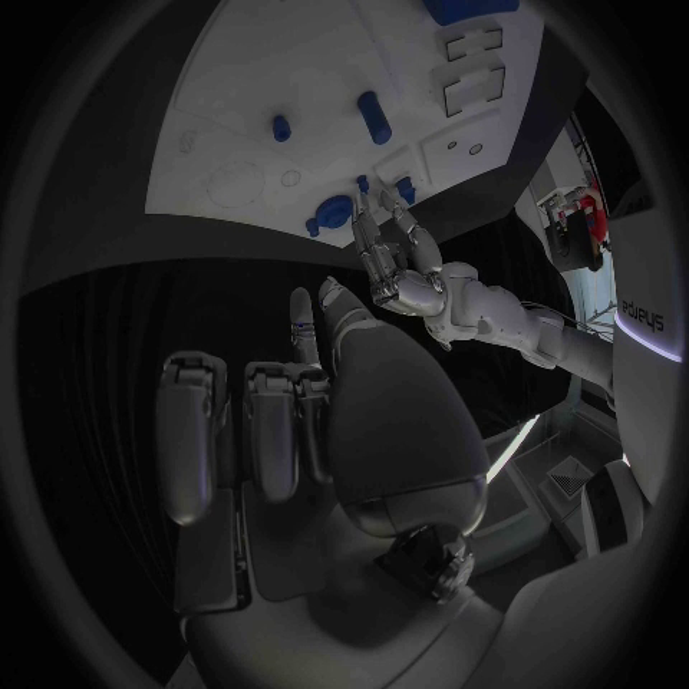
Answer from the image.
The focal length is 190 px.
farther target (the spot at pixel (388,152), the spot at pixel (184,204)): The spot at pixel (388,152).
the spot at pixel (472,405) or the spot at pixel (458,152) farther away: The spot at pixel (472,405).
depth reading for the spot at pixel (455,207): 380 millimetres.
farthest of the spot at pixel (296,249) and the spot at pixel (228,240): The spot at pixel (296,249).
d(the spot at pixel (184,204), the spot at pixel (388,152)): 241 millimetres.
